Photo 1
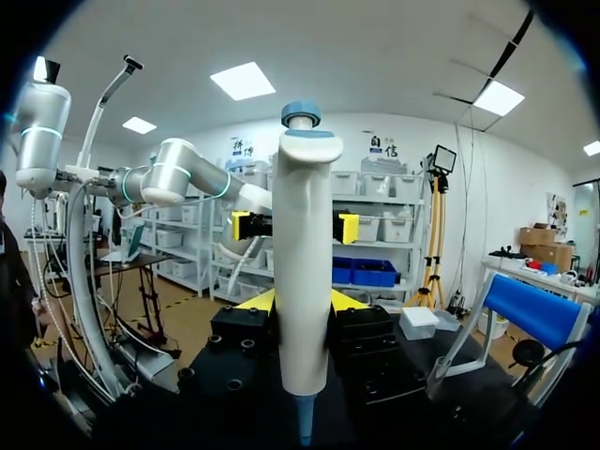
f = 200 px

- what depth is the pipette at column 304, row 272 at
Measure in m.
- About 0.07 meters.
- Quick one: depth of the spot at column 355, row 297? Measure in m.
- About 2.08 meters.
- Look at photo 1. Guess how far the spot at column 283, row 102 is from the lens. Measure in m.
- About 2.29 meters.
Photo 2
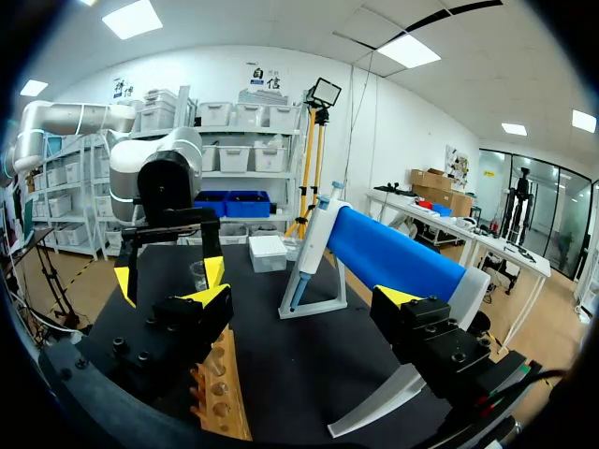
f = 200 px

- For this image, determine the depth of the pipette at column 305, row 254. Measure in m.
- About 0.29 meters.
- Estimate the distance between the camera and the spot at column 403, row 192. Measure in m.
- About 2.11 meters.
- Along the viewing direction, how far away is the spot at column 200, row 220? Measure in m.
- About 0.21 meters.
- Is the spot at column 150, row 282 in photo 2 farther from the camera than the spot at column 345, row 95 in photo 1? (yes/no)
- No.
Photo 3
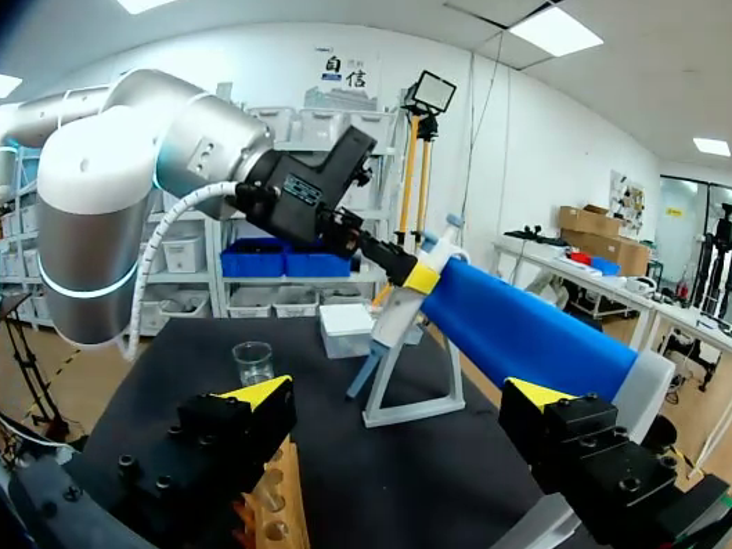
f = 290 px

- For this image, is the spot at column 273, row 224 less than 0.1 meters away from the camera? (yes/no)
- No.
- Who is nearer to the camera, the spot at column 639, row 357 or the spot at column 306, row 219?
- The spot at column 639, row 357.
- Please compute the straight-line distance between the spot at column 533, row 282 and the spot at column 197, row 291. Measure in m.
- About 3.26 meters.
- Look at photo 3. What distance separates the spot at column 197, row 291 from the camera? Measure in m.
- About 1.97 meters.
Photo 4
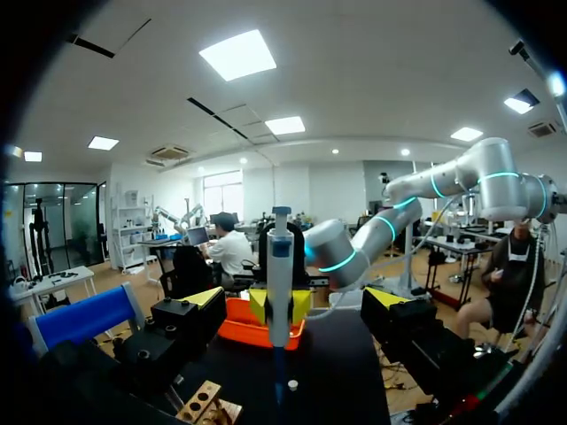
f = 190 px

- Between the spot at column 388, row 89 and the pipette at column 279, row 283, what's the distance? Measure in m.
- About 2.60 meters.
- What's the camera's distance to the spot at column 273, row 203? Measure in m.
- About 5.23 meters.
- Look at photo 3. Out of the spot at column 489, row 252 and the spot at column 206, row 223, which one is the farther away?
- The spot at column 489, row 252.
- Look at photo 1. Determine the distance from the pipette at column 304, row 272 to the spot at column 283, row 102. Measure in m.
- About 2.73 meters.
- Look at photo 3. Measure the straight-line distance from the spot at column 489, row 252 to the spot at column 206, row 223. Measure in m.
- About 2.49 meters.
